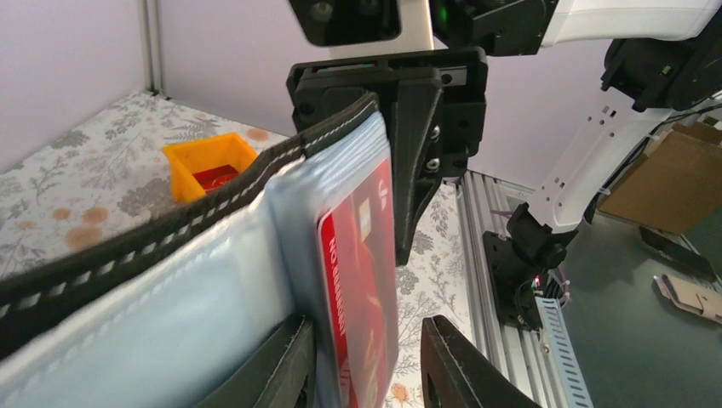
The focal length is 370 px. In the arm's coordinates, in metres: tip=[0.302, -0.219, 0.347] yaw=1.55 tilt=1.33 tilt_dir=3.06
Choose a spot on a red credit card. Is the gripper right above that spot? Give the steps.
Red credit card: pixel (362, 255)
Going straight down, the gripper lands at: (360, 355)
Offset right in the picture: about -0.005 m
Offset up in the picture: about 0.016 m
Picture right, in the arm's axes = (cos(yaw), sin(yaw)) = (cos(1.55), sin(1.55)) = (0.021, 1.000)
Picture up, in the arm's axes = (-sin(yaw), cos(yaw)) = (-1.000, 0.021)
Move = offset right * picture right + offset up * picture up = -0.005 * (0.021, 1.000) + 0.016 * (-1.000, 0.021) = (-0.016, -0.005) m
Target = tip + move = (0.302, -0.219) + (-0.016, -0.005) = (0.286, -0.224) m
Distance to move = sqrt((-0.016)^2 + (-0.005)^2) = 0.017 m
Lined up (within 0.02 m)? 0.017 < 0.02, so yes
